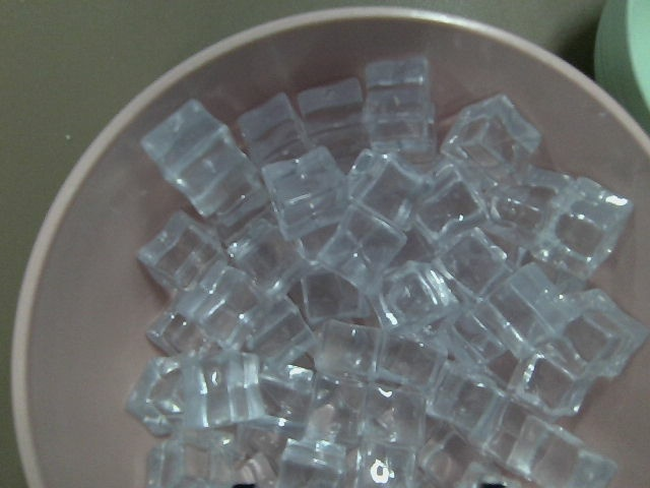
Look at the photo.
<question>Let me check the distance from point (627, 460) to point (30, 438). I need it in millimetres.</question>
<answer>Straight line: 182 millimeters.</answer>
<question>Point (627, 460) is how far from the camera (millimetres)?</question>
<answer>Somewhere near 156 millimeters.</answer>
<question>Is it the case that point (245, 218) is closer to the camera than point (144, 78)?</question>
<answer>Yes.</answer>
<question>Check: point (413, 416) nearer than 100 millimeters to camera?</question>
<answer>No.</answer>
<question>What distance is point (634, 231) from the camera at (millimetres)?</question>
<answer>153 millimeters, roughly.</answer>
<question>the depth at point (30, 438) (millimetres)?</question>
<answer>122 millimeters.</answer>
